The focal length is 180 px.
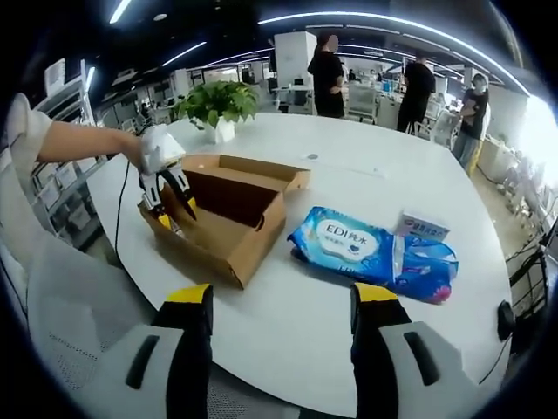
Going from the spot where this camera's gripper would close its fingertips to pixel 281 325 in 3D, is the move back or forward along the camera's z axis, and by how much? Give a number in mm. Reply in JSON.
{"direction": "forward", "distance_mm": 96}

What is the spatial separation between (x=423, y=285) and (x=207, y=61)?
6.988 m

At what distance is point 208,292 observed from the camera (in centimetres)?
9.6

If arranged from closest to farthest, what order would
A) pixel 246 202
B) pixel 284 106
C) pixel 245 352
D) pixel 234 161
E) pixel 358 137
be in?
pixel 245 352 < pixel 246 202 < pixel 234 161 < pixel 358 137 < pixel 284 106

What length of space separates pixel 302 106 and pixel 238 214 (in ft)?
14.682

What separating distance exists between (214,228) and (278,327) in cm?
24.3

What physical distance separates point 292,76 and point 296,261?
5.580 metres

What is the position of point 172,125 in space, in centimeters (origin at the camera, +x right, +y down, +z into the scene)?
(-105.4, -79.7, 145.0)

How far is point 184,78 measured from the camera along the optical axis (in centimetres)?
450.4

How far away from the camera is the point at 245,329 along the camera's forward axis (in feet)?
0.720

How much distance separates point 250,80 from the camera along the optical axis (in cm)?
487.3

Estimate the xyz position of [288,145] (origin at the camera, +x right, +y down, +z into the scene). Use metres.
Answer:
(0.032, -0.238, 0.686)

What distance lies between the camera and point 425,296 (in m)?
0.204

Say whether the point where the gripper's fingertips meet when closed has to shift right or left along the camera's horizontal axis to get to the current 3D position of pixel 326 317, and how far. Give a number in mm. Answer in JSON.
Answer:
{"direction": "right", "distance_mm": 56}

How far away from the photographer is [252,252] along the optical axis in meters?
0.263

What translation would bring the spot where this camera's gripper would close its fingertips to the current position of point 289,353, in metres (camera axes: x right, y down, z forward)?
(0.002, 0.142, 0.062)

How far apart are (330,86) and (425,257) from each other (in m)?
1.833

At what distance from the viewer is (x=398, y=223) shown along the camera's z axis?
0.296 m

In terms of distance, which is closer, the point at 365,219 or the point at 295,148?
the point at 365,219

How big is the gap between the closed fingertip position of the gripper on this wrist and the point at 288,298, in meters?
0.152

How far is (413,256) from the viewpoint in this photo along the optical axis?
0.744ft

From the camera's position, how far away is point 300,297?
0.255 m

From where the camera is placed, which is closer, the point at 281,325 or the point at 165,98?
the point at 281,325

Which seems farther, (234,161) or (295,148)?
(295,148)

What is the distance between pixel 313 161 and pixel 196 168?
0.357m

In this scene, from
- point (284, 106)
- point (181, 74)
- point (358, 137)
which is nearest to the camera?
point (358, 137)

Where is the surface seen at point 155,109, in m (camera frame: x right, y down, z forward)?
(-4.129, -3.229, 4.445)
